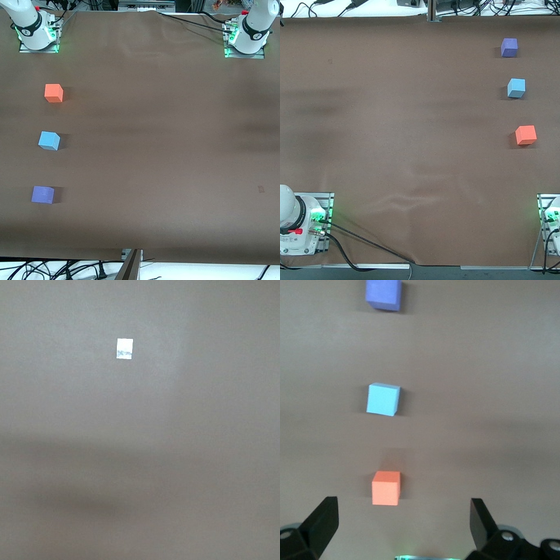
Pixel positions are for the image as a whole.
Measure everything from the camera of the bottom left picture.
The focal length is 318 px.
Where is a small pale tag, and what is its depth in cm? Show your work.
Location: (124, 348)
Opposite edges: (123, 359), (125, 338)
Size in the image = √((125 − 123)² + (359 − 338)²) = 21 px
Real size ≈ 3.2 cm
Distance = focal length × real size ÷ size in the image = 318 × 3.2 ÷ 21 = 48.5 cm
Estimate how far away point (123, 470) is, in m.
0.54
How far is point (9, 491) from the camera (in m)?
0.55
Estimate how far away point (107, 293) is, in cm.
47.2
